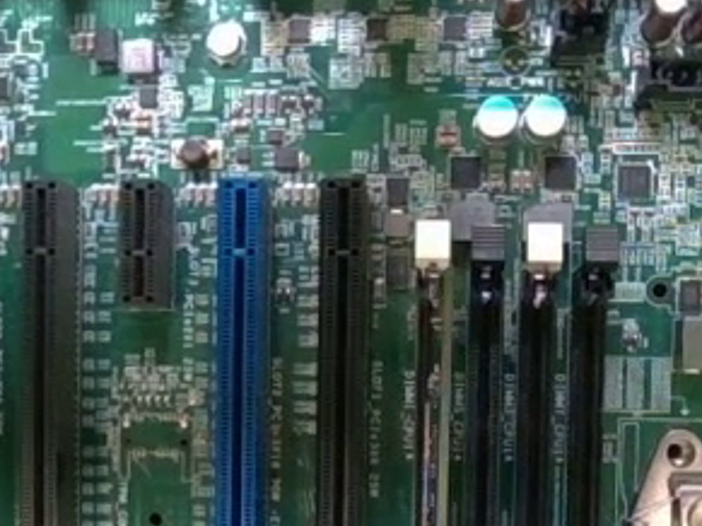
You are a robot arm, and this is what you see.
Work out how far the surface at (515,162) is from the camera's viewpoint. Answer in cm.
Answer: 19.7 cm
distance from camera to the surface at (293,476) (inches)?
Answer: 7.6 in
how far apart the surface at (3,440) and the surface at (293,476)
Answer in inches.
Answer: 2.5 in
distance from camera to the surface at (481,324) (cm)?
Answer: 19.0 cm
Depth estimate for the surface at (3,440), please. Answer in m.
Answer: 0.200 m
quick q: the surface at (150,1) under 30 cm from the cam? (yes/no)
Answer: yes
